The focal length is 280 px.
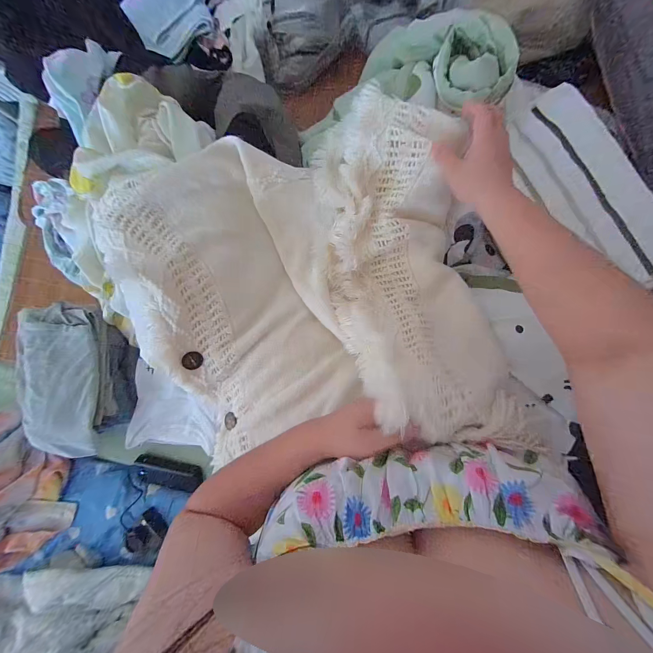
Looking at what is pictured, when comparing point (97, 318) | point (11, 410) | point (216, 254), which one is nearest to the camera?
point (216, 254)

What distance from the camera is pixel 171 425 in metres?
0.63

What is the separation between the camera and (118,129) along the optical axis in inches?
17.39

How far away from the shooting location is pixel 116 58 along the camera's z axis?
0.65m

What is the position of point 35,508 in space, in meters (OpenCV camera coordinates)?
(-0.695, 0.436, 0.671)

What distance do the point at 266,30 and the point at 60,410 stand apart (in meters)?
0.92

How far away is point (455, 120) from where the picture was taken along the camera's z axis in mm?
367

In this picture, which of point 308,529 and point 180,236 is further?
point 180,236

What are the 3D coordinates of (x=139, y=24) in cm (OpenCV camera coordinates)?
(-45.6, -73.7, 68.4)

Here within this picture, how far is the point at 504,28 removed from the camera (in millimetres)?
354

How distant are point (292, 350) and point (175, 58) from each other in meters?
0.74

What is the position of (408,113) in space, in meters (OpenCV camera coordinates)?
(0.114, -0.294, 0.388)

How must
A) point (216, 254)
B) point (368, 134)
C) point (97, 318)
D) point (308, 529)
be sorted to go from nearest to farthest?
1. point (308, 529)
2. point (368, 134)
3. point (216, 254)
4. point (97, 318)

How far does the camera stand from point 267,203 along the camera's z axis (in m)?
0.44

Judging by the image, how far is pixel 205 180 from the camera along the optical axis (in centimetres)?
41.2

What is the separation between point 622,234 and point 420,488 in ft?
1.55

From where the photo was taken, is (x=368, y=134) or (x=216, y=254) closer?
(x=368, y=134)

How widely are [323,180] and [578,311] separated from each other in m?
0.37

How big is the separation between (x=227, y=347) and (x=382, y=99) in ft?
1.42

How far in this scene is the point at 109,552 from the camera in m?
0.66

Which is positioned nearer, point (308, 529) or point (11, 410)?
point (308, 529)

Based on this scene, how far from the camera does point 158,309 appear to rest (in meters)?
0.39

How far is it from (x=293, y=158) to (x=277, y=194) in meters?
0.11
